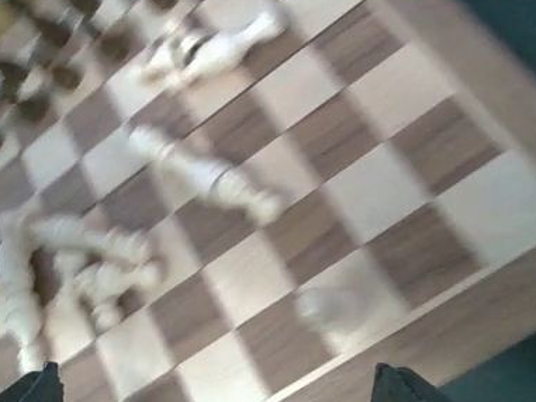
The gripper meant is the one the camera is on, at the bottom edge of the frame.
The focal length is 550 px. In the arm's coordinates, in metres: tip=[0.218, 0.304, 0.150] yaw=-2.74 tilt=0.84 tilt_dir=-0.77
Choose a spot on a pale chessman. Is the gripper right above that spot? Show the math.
Pale chessman: at (187, 54)
Spot straight below the gripper: (350, 389)
Offset right in the image ~ -0.058 m
Offset up in the image ~ 0.146 m
Image right, in the arm's axes = (cos(yaw), sin(yaw)) = (cos(-2.74), sin(-2.74)) = (-0.920, -0.391)
Image up, in the arm's axes = (-sin(yaw), cos(yaw)) = (0.391, -0.920)
Move = offset right * image right + offset up * image up = -0.058 * (-0.920, -0.391) + 0.146 * (0.391, -0.920) = (0.110, -0.112) m
Target = tip + move = (0.218, 0.304) + (0.110, -0.112) = (0.328, 0.192) m
Length of the move = sqrt(0.110**2 + (-0.112)**2) = 0.157 m
Lined up (within 0.02 m)? 0.157 >= 0.02, so no
